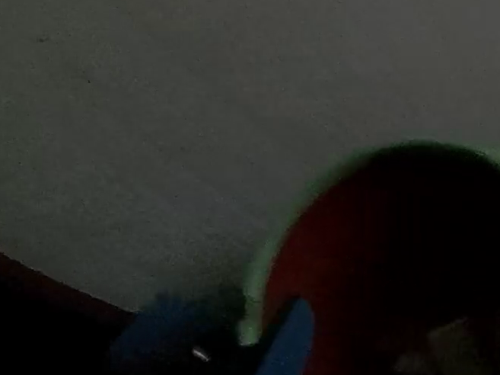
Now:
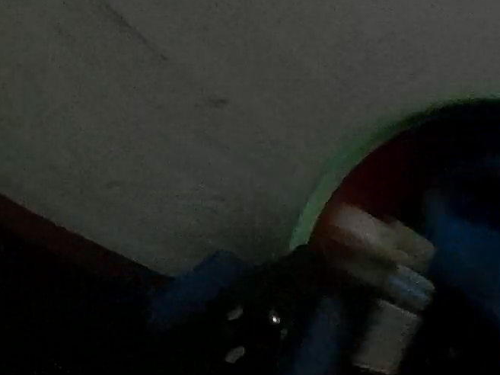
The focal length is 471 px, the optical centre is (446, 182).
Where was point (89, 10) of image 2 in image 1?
[57, 58]
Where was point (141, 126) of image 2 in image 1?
[106, 168]
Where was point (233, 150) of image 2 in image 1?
[192, 190]
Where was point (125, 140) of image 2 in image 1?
[92, 181]
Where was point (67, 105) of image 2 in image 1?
[37, 148]
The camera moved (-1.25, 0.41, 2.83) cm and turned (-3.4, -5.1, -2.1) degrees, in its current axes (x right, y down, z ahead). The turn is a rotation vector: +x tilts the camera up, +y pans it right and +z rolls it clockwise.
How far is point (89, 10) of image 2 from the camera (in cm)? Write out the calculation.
Same point in image 1: (57, 58)
Lens distortion: too large to triangulate
Depth ≈ 26.5 cm
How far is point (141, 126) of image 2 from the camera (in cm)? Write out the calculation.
Same point in image 1: (106, 168)
Lens distortion: too large to triangulate
Depth ≈ 35.7 cm
